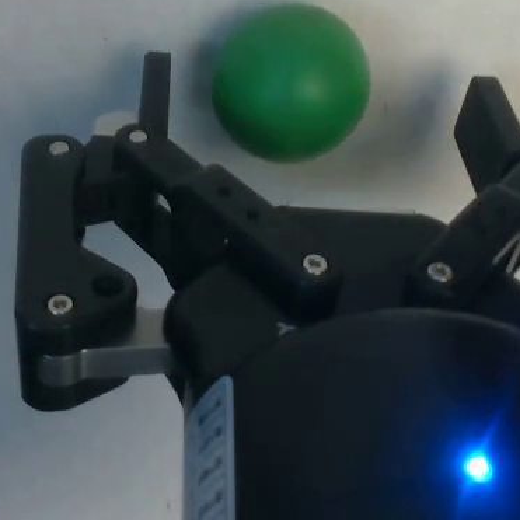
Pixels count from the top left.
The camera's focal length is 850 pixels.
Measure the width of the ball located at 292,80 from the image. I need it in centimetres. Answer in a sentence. The span of the ball located at 292,80 from edge to edge is 4.2 cm.
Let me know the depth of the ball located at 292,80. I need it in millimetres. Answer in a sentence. Relative to the camera, the ball located at 292,80 sits at a depth of 213 mm.
